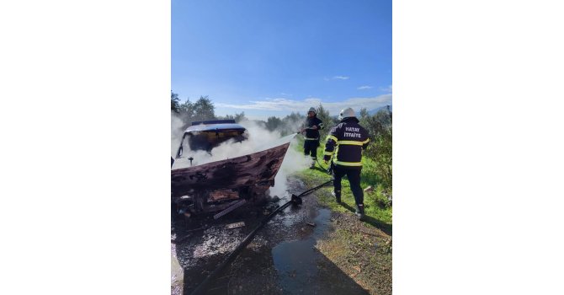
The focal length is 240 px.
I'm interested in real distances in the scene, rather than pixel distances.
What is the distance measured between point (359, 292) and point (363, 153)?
1.38m

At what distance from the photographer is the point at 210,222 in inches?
97.8

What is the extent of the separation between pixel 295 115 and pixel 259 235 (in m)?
1.35

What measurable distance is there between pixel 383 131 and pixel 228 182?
5.83 feet

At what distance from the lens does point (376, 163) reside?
2602 mm

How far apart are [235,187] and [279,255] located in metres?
0.84

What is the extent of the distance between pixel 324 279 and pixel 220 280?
101 centimetres

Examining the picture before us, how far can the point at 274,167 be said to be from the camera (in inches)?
102

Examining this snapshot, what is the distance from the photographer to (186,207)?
250cm

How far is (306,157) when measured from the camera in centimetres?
267

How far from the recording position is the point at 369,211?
2602mm

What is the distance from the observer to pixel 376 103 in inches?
103

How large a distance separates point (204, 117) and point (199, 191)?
0.78 m

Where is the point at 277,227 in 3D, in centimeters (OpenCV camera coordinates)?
(-5, 87, 257)

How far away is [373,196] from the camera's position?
2609 mm

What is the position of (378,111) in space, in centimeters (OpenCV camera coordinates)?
(106, -40, 261)

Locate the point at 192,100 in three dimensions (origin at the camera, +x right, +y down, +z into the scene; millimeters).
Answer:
(-942, -491, 2486)

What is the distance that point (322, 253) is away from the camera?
2.45 m
